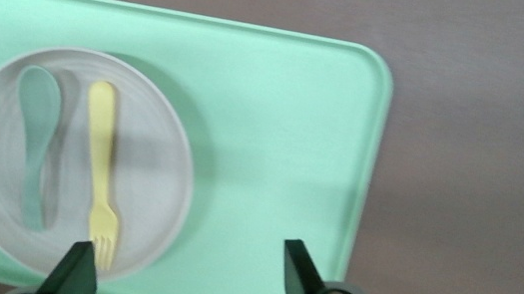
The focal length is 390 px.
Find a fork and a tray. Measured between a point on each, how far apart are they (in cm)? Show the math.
Fork: at (103, 219), depth ≈ 33.2 cm
Tray: at (282, 110), depth ≈ 31.2 cm
Difference in the image plane ≈ 17.8 cm
Depth difference = 33.2 - 31.2 = 2.0 cm
Total distance = sqrt(difference in the image plane^2 + depth difference^2) = sqrt(17.8^2 + 2.0^2) = 17.9 cm
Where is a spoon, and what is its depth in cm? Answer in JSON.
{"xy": [40, 96], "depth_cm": 31.2}
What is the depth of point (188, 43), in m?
0.312
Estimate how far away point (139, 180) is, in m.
0.329
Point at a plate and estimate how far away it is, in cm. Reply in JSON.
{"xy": [151, 175], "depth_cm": 32.7}
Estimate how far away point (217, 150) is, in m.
0.323
